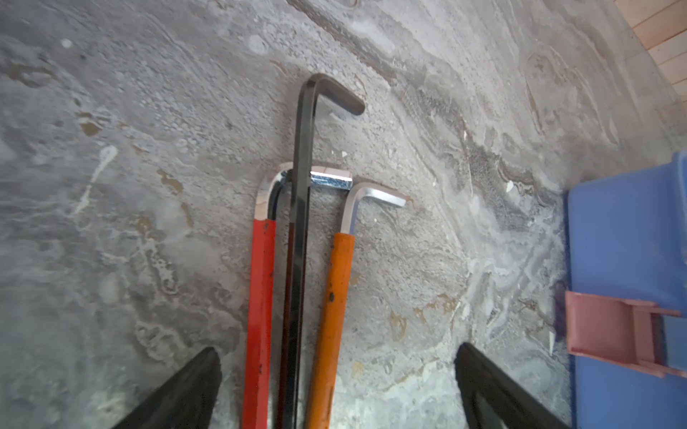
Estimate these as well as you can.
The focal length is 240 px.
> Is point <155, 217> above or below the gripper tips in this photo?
Above
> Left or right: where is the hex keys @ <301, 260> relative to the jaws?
Left
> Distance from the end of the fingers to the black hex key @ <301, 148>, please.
8.8 centimetres
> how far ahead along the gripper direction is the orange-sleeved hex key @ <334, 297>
3.2 centimetres
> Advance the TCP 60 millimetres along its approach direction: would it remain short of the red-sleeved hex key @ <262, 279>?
No
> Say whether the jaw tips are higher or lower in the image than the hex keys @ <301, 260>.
Lower
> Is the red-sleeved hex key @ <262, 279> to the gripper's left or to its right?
Left
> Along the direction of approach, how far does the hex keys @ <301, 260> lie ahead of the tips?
3.5 centimetres
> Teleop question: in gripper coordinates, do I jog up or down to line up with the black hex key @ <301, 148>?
Up
